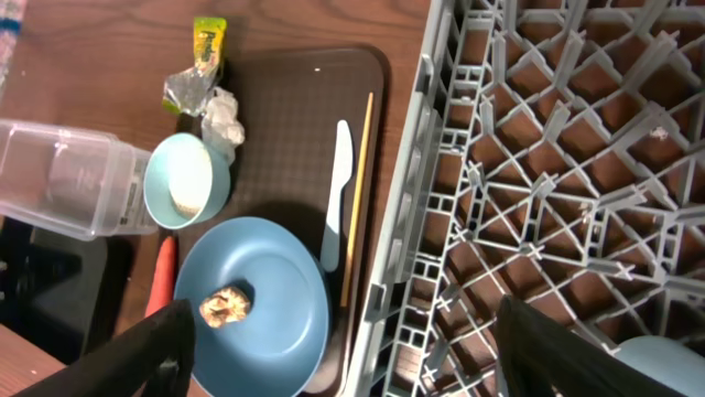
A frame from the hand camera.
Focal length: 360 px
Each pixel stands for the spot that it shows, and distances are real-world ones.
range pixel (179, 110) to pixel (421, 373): 0.444 metres
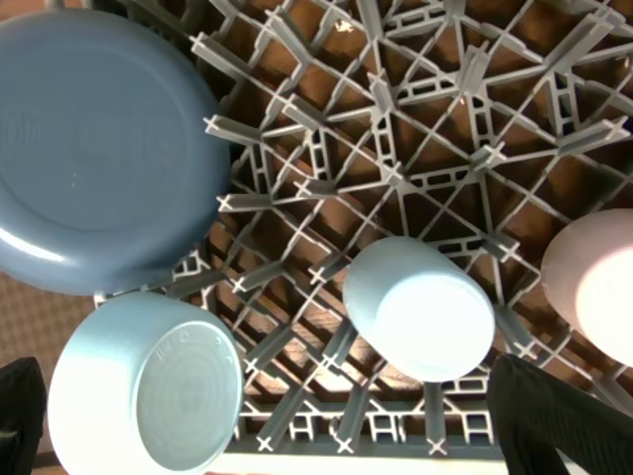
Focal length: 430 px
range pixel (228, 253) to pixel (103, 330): 0.143 metres
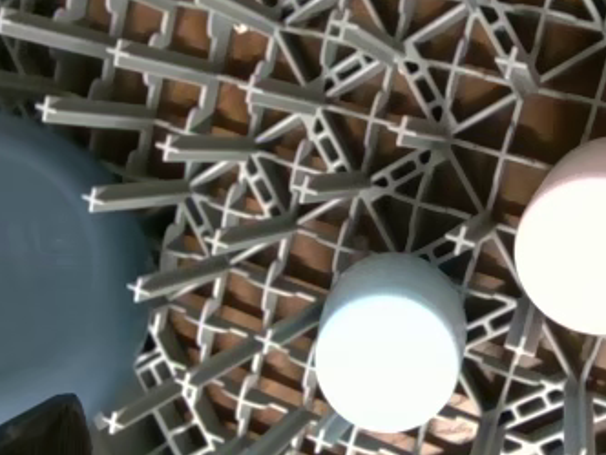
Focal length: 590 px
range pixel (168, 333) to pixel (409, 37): 0.251 metres
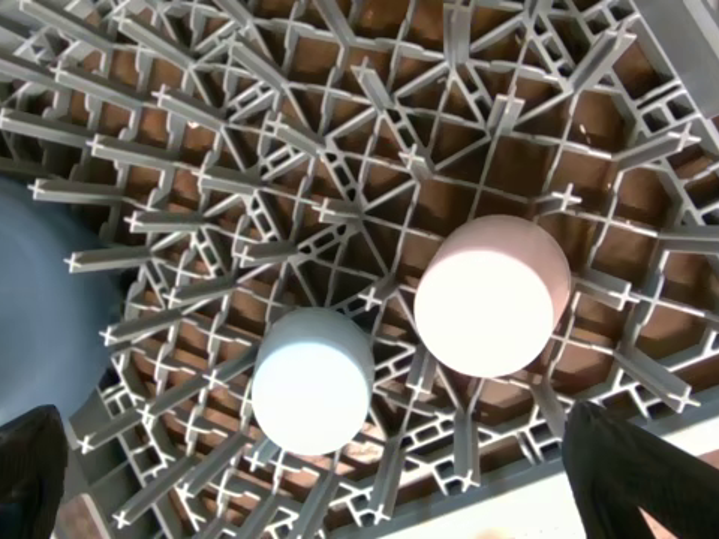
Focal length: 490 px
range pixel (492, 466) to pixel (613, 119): 0.233 metres
